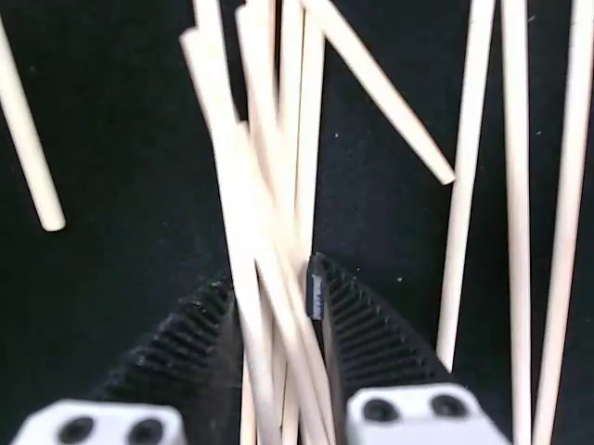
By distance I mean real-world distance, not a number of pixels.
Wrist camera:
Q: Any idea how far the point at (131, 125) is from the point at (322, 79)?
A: about 0.057 metres
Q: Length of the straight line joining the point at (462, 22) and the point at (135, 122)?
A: about 0.098 metres
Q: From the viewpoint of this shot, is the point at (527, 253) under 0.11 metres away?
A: no
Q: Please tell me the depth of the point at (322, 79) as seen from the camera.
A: about 0.122 metres
